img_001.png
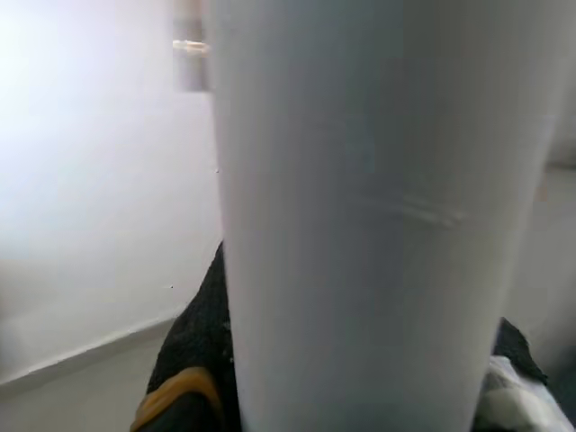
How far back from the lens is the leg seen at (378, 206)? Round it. about 5 centimetres
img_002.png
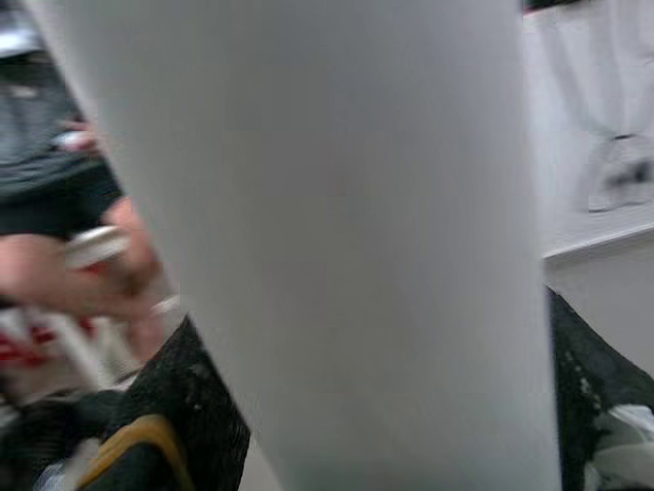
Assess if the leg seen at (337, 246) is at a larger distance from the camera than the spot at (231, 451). no
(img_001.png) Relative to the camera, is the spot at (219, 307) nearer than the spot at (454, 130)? no
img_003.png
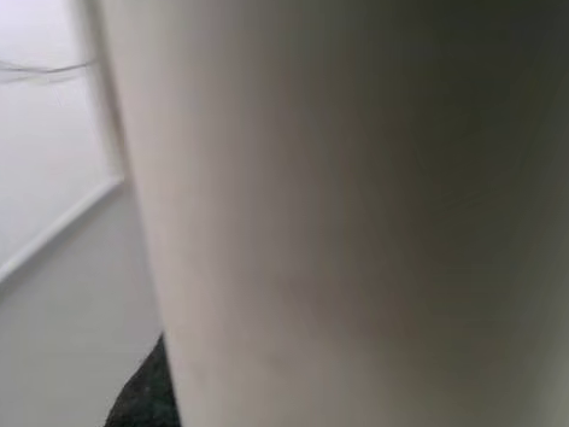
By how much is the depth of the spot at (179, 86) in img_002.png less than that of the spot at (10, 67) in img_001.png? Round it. 72 centimetres
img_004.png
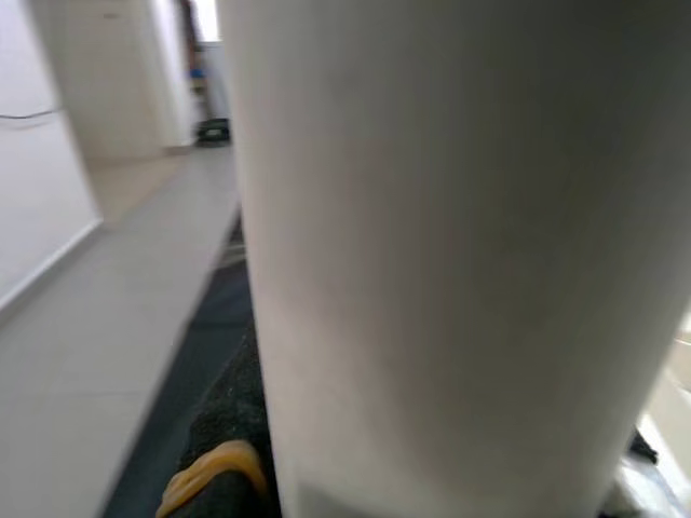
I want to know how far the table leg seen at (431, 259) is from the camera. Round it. about 4 centimetres
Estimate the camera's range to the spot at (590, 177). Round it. about 4 centimetres
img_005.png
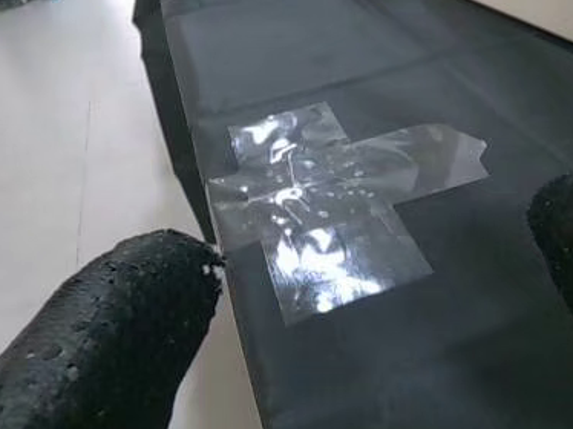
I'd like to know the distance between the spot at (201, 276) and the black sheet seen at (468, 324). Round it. about 12 centimetres
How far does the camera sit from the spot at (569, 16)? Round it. about 34 centimetres
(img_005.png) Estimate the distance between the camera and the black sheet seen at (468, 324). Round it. about 20 centimetres
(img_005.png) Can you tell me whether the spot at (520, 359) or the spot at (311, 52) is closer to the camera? the spot at (520, 359)
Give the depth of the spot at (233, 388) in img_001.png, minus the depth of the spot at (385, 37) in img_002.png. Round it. 2 centimetres
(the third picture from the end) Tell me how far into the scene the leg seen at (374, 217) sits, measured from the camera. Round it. about 5 centimetres
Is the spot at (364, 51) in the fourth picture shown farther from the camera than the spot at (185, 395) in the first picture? no
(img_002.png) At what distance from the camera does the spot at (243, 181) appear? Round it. about 4 centimetres
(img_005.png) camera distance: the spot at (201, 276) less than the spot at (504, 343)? yes
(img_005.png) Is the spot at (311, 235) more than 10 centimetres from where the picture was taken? yes
